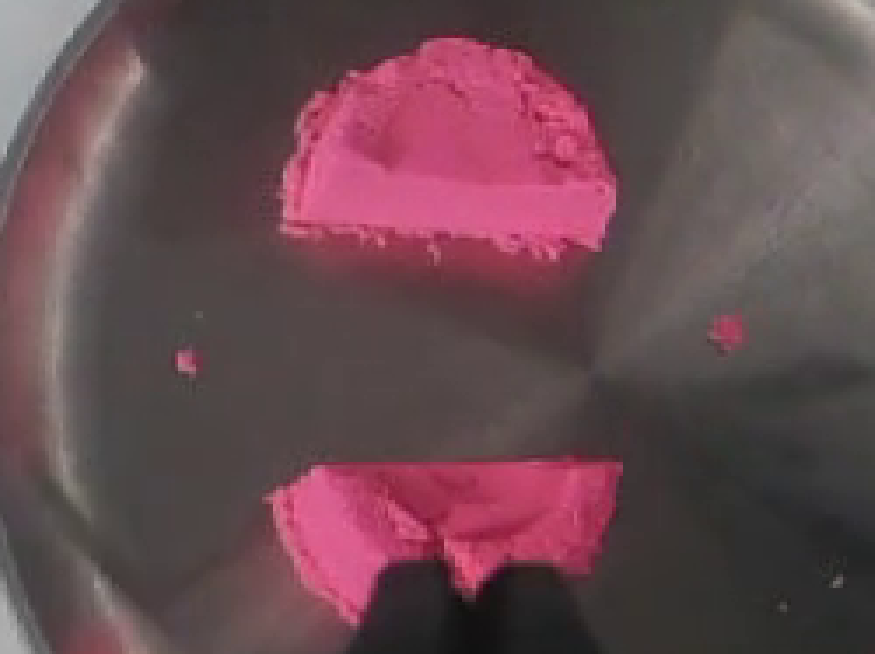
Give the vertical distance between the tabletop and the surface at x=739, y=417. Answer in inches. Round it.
0 inches
